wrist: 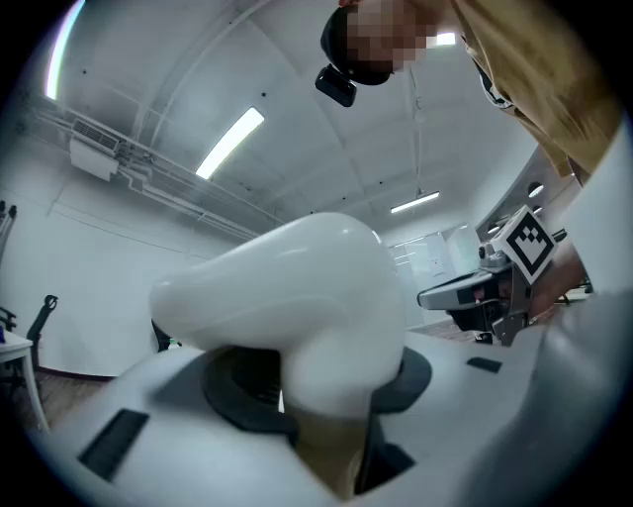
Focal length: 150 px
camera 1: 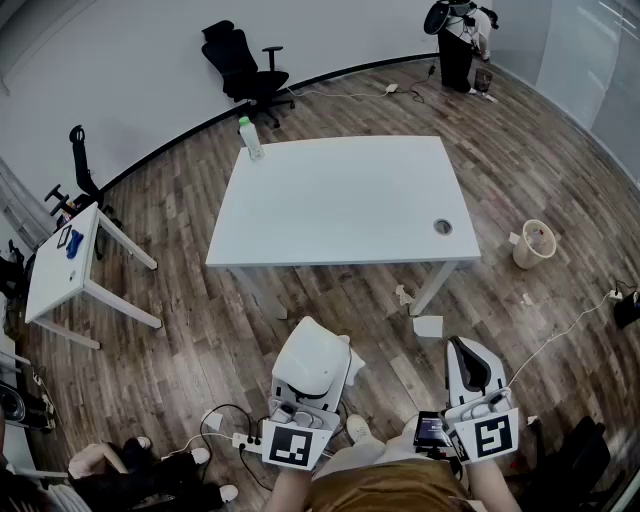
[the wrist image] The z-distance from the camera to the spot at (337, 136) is 2.40m.
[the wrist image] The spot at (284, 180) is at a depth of 3.25m.
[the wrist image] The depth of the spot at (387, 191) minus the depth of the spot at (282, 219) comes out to -0.72m.
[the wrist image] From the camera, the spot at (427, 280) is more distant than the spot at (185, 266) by 1.48m.
